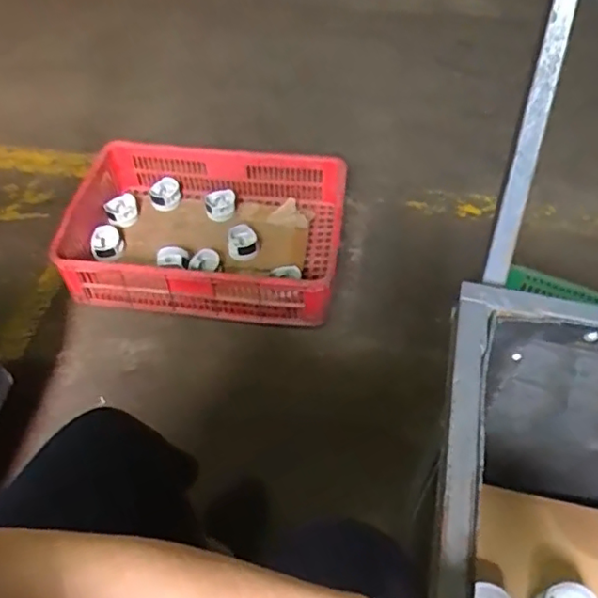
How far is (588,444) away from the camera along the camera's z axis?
0.67 meters

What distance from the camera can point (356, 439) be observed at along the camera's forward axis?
3.924ft

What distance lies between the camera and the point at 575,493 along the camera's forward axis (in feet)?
2.49

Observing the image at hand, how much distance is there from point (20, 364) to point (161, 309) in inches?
12.50

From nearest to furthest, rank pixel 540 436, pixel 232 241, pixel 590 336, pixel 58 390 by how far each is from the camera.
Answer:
1. pixel 590 336
2. pixel 540 436
3. pixel 58 390
4. pixel 232 241

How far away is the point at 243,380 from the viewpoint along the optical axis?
1.25m

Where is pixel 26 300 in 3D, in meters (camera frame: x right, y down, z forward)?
(-0.610, 0.003, 1.323)

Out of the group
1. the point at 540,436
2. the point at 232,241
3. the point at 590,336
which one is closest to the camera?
the point at 590,336

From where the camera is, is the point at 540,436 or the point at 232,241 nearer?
the point at 540,436

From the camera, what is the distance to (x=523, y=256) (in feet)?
4.99

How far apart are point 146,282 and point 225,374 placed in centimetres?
26.1

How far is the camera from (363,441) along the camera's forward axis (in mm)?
1190

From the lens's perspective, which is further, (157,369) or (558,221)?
(558,221)

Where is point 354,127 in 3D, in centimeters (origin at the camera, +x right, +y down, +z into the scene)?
(15.5, -47.6, 163.8)

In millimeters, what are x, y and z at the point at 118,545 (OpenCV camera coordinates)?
(-92, 125, 300)

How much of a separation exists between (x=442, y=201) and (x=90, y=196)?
0.88m

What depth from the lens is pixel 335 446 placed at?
1.19 metres

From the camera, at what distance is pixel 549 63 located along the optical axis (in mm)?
500

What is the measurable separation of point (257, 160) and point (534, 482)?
1.00m

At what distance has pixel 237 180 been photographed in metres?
1.51

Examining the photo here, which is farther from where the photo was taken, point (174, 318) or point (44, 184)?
point (44, 184)

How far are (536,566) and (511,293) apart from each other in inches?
14.74

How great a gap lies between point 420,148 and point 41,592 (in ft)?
5.38
